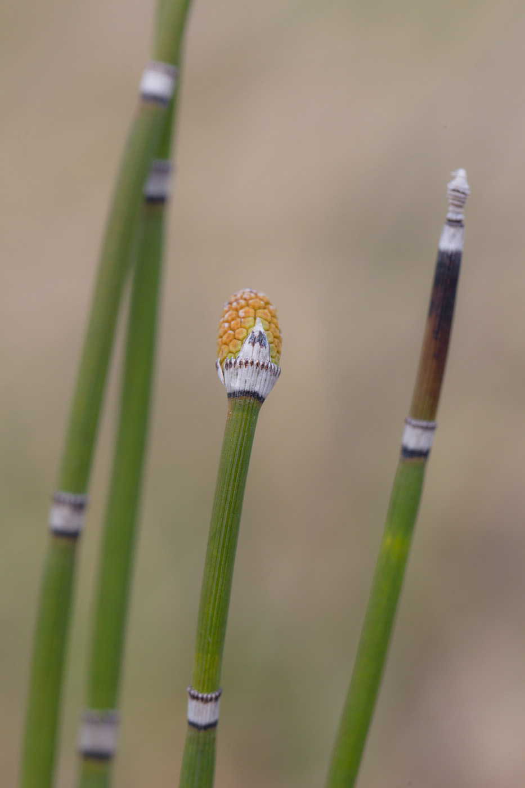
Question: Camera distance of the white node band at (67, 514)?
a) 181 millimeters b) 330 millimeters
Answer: a

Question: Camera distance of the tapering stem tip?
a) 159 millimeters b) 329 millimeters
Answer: a

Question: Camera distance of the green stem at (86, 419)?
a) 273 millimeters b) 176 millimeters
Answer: b

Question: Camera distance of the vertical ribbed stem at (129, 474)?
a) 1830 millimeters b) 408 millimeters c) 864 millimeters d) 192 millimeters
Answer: d

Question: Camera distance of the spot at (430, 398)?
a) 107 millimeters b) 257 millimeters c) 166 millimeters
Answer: c

